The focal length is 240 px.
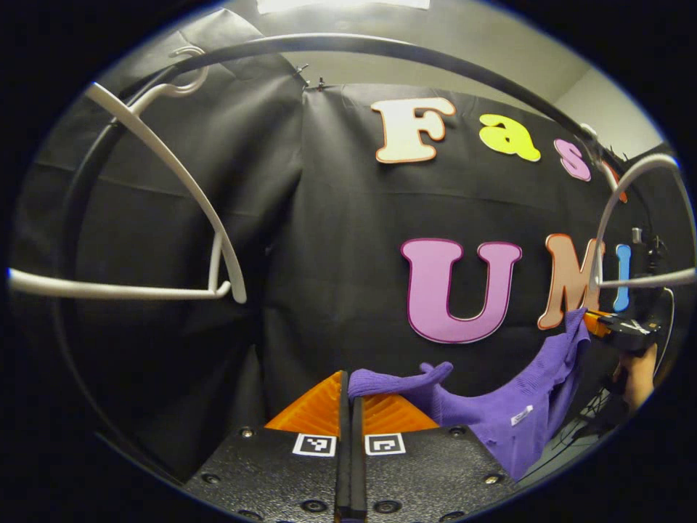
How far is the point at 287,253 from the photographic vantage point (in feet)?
2.027

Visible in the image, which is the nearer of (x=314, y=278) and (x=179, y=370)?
(x=179, y=370)

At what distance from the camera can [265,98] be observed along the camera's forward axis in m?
0.447

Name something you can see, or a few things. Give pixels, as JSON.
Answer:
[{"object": "black rail", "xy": [359, 46]}, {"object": "bare white hanger", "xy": [636, 226]}, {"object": "purple garment", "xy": [504, 407]}]

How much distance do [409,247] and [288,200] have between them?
362mm

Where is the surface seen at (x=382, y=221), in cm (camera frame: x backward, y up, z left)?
(-60.8, 12.3, -9.0)

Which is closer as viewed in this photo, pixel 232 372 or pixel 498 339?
pixel 232 372

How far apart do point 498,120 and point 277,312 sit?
1.004 metres

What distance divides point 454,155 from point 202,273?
28.14 inches

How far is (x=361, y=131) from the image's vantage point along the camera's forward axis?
62.8 cm

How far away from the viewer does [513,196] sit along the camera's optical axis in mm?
528

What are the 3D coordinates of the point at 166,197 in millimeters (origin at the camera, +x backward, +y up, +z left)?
(-273, 117, 290)

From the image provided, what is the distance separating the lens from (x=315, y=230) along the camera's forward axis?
2.093 ft

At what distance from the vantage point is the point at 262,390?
0.515m

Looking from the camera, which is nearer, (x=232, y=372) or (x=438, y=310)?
(x=232, y=372)

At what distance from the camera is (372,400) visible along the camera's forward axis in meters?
0.101

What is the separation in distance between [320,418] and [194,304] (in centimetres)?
37.1

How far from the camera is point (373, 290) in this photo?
599mm
